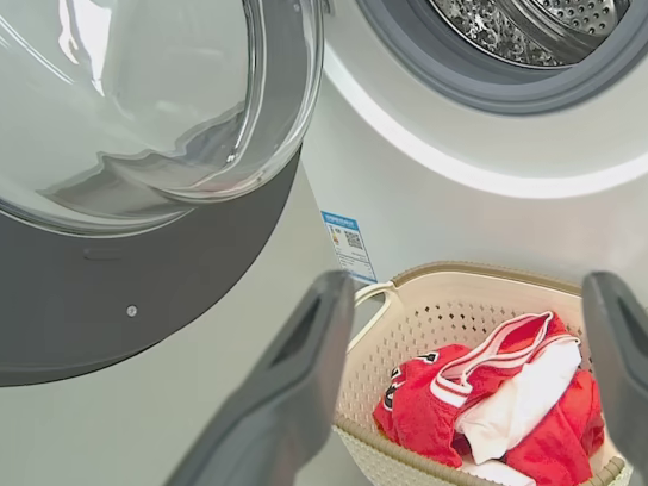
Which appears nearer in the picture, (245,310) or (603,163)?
(603,163)

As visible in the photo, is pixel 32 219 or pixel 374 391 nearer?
pixel 32 219

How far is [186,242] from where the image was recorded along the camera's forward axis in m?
0.45

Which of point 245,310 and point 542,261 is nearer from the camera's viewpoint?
point 542,261

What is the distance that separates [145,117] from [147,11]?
0.212 ft

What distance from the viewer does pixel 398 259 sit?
0.70 meters

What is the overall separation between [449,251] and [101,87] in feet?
1.24

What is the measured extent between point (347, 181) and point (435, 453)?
1.073 ft

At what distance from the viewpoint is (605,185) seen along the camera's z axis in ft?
1.54

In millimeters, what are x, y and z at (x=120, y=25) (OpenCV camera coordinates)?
(-117, -127, 382)

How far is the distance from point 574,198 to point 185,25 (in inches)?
13.06

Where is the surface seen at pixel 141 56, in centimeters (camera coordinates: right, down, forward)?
(-10.8, -11.2, 39.1)

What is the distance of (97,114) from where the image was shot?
0.37 metres

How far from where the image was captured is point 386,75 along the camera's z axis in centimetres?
55.7

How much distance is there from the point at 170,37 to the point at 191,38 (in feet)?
0.05

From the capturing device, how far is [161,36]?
400mm

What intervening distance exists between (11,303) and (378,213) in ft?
1.31

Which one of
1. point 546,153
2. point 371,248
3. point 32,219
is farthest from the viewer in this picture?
point 371,248

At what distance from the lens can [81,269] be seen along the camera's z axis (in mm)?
386

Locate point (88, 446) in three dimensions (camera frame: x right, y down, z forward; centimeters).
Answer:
(-28.6, 25.3, 77.4)

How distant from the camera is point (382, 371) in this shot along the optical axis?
60.0 cm

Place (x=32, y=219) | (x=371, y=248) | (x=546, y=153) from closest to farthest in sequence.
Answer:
1. (x=32, y=219)
2. (x=546, y=153)
3. (x=371, y=248)

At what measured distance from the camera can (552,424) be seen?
1.466 feet
